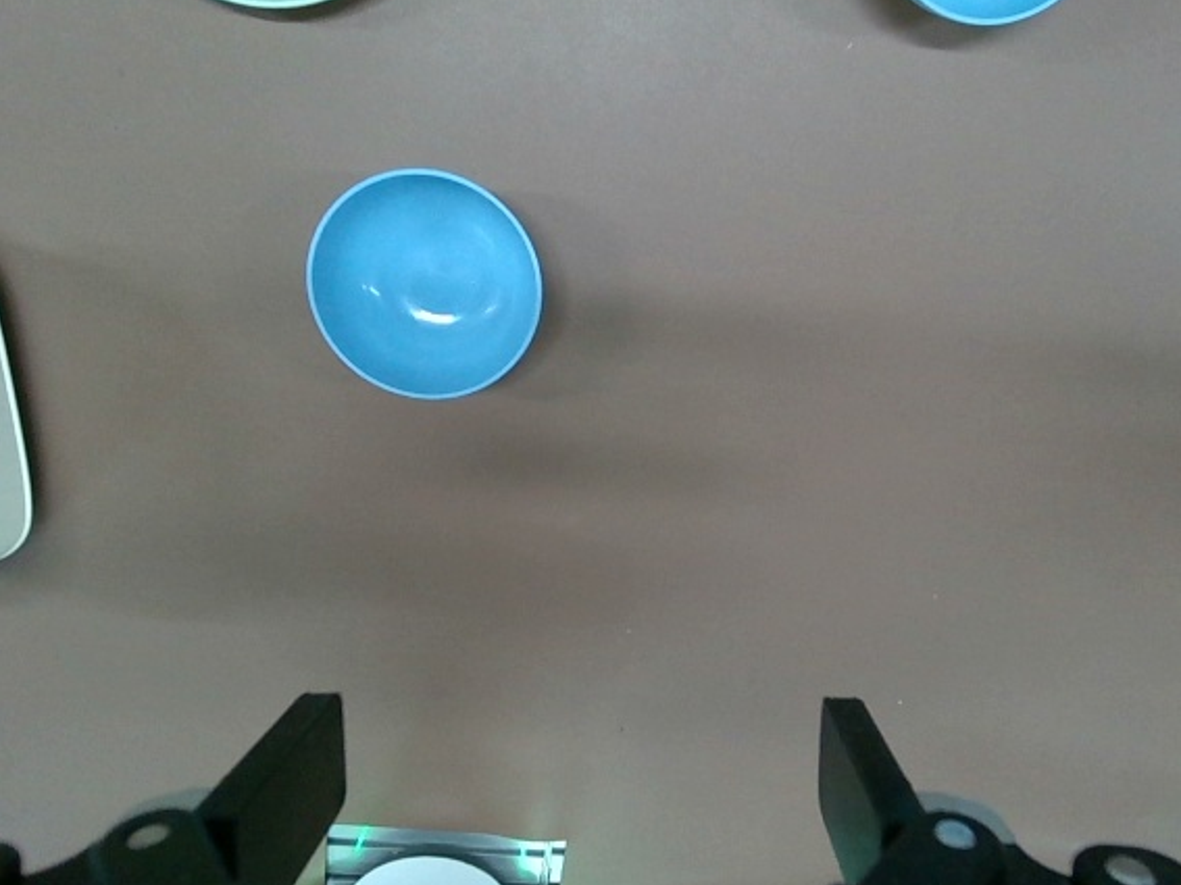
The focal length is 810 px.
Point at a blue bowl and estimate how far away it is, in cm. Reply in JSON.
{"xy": [425, 284], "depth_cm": 49.9}
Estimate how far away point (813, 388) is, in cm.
55.2
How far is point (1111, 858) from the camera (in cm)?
9.7
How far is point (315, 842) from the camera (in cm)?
13.8
